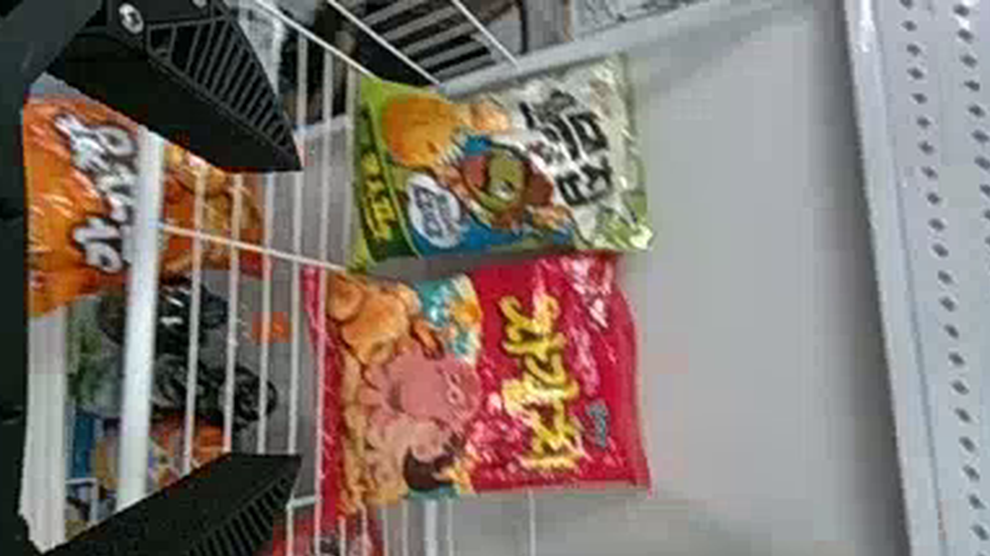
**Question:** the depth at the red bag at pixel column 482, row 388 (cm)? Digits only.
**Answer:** 38.2

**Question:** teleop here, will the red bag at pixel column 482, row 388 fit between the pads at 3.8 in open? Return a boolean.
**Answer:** False

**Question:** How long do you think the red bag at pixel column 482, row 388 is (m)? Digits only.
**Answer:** 0.220

